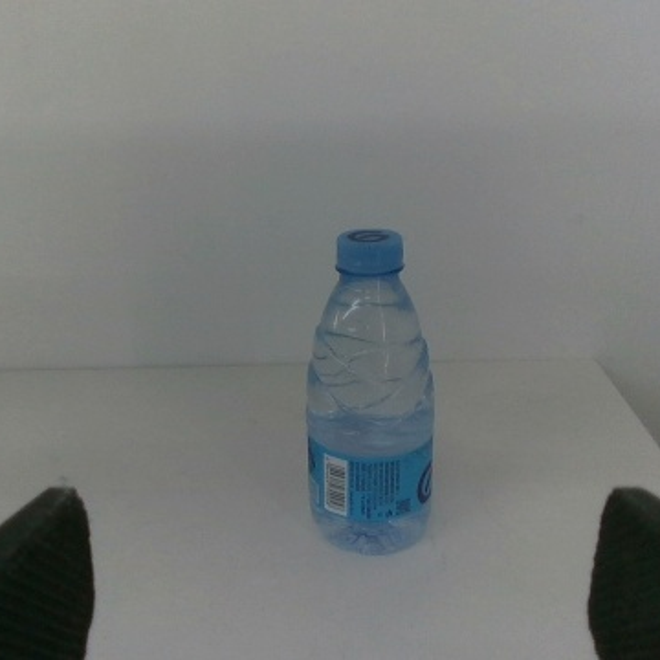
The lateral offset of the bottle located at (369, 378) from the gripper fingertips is 3 centimeters right.
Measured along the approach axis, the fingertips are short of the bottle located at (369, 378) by 26 centimeters.
